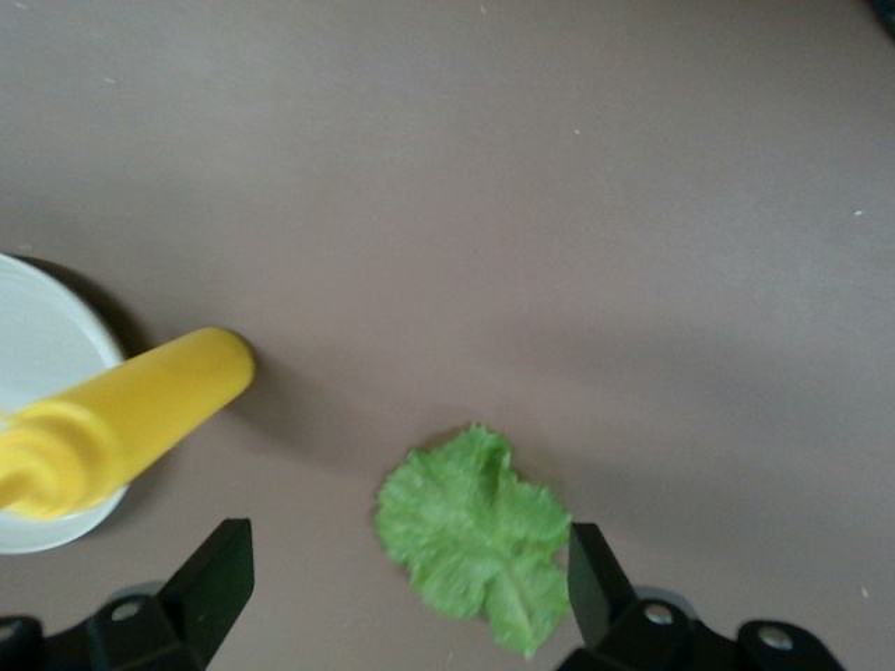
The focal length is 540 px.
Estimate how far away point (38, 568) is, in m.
0.386
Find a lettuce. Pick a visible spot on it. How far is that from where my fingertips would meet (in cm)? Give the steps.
Where the fingertips would meet: at (415, 534), depth ≈ 16.4 cm
Lettuce: at (477, 534), depth ≈ 34.7 cm
Ahead = object depth − fingertip depth = 34.7 − 16.4 = 18.3 cm
Right of the fingertips ≈ 2.8 cm
Down from the fingertips ≈ 6.7 cm
Total distance = √(ahead² + right² + down²) = √(18.3² + 2.8² + 6.7²) = 19.7 cm
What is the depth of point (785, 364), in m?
0.326
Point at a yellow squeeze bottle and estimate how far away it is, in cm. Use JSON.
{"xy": [79, 443], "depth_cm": 20.0}
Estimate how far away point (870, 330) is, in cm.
31.9
